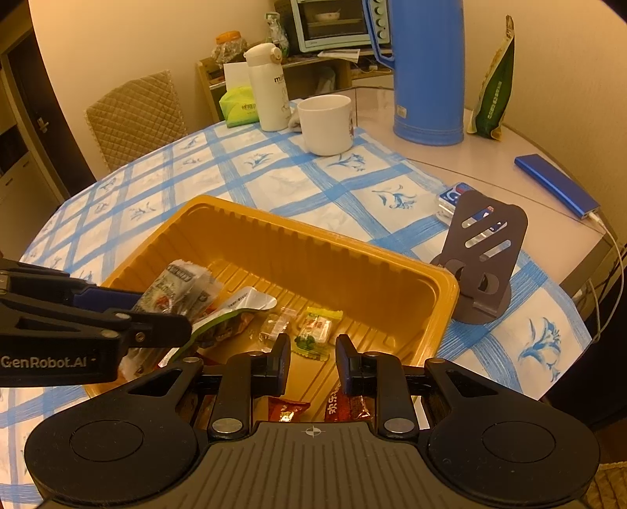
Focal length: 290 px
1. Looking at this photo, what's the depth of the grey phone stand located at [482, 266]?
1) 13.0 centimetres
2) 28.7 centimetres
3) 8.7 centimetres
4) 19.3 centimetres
4) 19.3 centimetres
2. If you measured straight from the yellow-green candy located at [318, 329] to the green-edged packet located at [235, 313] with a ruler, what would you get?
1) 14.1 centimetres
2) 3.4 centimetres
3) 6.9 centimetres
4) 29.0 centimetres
3) 6.9 centimetres
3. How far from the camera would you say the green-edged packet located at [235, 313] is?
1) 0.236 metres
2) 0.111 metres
1) 0.236 metres
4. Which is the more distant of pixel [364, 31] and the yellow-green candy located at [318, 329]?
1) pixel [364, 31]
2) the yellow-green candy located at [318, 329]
1) pixel [364, 31]
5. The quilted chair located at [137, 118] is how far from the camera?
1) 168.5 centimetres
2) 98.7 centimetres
2) 98.7 centimetres
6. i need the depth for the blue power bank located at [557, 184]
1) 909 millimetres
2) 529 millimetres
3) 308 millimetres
3) 308 millimetres
